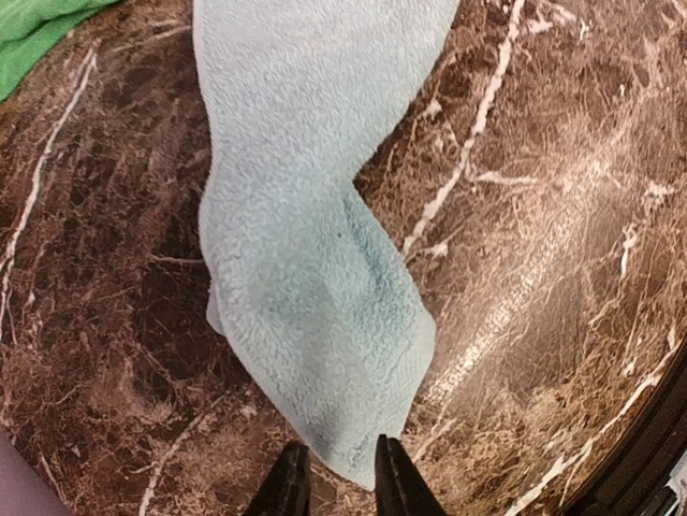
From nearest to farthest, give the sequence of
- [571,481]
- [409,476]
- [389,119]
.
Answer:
[409,476] → [389,119] → [571,481]

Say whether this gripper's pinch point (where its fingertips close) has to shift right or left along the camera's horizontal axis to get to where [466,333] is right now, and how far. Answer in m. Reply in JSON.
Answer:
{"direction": "right", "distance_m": 0.061}

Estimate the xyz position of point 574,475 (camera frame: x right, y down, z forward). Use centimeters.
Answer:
(14.6, 13.1, 16.3)

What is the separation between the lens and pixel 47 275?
18.2cm

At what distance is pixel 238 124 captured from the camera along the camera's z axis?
13.0cm

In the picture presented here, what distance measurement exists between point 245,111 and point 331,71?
38 millimetres

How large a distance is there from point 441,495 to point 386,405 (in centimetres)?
8.1

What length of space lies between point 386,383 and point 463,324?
0.166ft

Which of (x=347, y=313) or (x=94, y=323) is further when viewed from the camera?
(x=94, y=323)

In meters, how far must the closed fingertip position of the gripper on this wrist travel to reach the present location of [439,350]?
0.09

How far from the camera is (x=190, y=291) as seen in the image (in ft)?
0.58

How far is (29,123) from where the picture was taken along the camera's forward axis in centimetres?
18.4

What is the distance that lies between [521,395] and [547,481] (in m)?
0.07

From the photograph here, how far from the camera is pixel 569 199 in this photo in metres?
0.17

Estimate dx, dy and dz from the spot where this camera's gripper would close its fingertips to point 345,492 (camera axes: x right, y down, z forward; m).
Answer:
(0.003, 0.071, 0.079)

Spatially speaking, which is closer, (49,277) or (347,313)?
(347,313)

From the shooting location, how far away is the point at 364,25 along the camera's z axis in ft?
0.46

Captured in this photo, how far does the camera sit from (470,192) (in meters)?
0.17

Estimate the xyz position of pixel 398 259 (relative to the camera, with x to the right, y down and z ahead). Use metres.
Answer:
(0.027, 0.000, 0.156)

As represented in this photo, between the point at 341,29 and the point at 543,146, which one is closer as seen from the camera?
the point at 341,29

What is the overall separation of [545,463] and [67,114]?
36.2cm

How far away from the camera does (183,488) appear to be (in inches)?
6.94

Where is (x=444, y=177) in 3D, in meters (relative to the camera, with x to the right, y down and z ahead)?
(0.053, -0.039, 0.170)

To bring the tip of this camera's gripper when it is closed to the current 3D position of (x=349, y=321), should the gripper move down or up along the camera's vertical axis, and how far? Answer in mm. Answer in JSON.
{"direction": "up", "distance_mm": 29}

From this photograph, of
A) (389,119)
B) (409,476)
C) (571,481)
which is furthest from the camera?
(571,481)

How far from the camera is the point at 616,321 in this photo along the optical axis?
0.536 ft

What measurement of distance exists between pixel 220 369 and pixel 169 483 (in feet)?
0.29
